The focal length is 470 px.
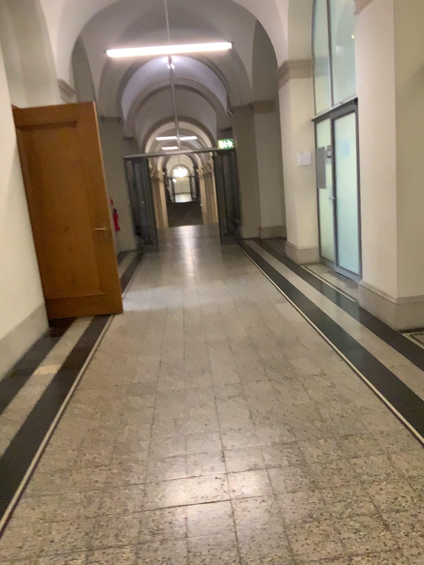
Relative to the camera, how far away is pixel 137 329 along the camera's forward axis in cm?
478

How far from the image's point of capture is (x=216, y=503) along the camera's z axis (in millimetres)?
2105

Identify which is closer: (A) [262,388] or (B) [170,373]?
(A) [262,388]

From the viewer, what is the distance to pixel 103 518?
81.6 inches

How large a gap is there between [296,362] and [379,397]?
31.4 inches

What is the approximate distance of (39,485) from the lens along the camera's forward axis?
2359mm

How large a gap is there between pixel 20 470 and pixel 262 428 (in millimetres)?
1335

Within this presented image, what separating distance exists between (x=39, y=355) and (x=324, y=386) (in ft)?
8.40

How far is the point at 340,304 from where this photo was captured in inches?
193

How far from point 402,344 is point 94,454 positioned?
8.10 ft

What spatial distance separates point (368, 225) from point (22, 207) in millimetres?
3378

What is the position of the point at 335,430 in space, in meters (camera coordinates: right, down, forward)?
(0.68, 0.83, 2.60)

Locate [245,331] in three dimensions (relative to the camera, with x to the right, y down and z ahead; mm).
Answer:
(304, 474, 4426)

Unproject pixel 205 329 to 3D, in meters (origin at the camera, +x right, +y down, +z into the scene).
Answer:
(-0.07, 0.47, 4.59)

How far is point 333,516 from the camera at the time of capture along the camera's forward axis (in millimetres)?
1958

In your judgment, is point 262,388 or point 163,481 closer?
point 163,481

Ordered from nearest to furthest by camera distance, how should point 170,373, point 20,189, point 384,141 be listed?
point 170,373
point 384,141
point 20,189

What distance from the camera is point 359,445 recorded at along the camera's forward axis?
8.00 ft

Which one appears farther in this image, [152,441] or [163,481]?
[152,441]

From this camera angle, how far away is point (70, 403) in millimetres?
3225

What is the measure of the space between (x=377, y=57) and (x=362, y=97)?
1.25 ft

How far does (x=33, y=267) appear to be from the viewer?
4703 mm

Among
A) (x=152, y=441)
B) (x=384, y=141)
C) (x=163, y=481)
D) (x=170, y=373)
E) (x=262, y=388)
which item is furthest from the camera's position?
(x=384, y=141)
